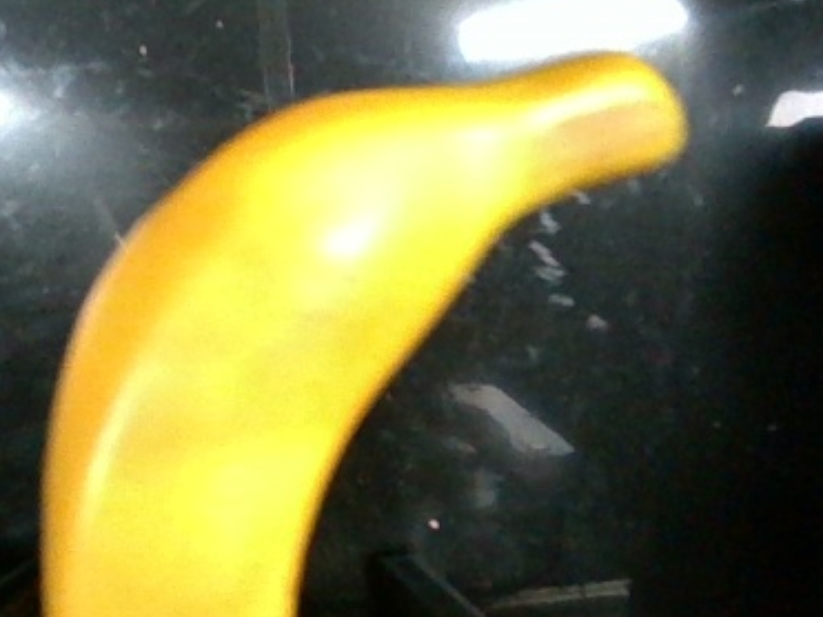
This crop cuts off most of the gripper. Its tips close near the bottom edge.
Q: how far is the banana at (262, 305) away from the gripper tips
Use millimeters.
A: 82
